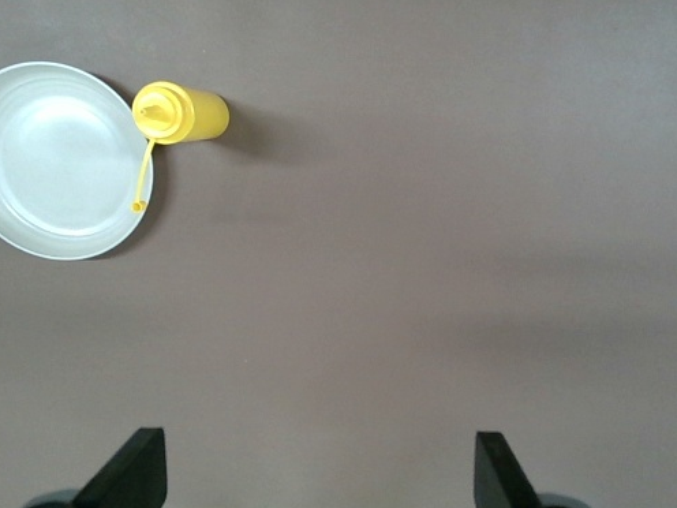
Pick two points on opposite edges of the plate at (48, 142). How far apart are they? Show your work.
Real span ≈ 19.7 cm
Edges: (43, 256), (54, 63)
Apparent span = √((54 − 43)² + (256 − 63)²) = 193 px
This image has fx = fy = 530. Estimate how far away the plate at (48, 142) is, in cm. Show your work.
Distance = focal length × real span ÷ apparent span = 530 × 19.7 ÷ 193 = 54.1 cm
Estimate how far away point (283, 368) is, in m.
0.606
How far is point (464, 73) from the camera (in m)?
0.532
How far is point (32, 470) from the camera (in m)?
0.636
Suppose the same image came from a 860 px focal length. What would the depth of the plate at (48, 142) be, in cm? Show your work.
Distance = focal length × real span ÷ apparent span = 860 × 19.7 ÷ 193 = 87.8 cm
